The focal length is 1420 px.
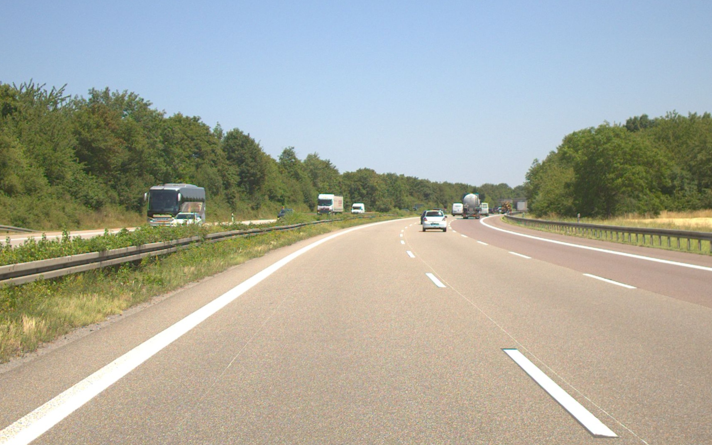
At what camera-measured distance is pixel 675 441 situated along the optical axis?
947 cm

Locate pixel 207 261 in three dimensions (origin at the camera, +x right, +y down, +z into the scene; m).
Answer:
(-3.85, 1.00, 36.93)

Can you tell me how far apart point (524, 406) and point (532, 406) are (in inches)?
2.6

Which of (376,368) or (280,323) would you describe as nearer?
(376,368)

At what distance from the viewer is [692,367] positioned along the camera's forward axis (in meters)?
13.9

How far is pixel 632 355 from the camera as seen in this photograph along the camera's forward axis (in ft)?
48.8

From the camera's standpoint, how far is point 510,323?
19115 mm

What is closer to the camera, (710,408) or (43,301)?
(710,408)

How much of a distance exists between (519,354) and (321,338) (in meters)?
2.66

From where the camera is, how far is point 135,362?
552 inches

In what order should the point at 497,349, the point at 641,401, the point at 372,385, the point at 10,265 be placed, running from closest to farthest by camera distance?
the point at 641,401, the point at 372,385, the point at 497,349, the point at 10,265

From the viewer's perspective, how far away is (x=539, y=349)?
51.1 feet

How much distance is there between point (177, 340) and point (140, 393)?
4914 millimetres

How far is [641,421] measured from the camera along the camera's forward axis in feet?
34.0

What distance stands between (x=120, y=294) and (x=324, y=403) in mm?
12432

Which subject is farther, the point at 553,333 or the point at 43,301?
the point at 43,301

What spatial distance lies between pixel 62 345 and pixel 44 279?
183 inches

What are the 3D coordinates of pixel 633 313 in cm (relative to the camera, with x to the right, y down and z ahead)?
(411, 134, 2104)

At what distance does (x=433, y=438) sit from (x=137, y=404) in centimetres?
273

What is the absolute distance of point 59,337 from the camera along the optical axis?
16.6 m

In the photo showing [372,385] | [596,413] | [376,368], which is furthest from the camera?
[376,368]

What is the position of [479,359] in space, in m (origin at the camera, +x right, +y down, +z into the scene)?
(1.26, 1.39, 14.45)

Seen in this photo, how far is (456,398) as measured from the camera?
11578mm
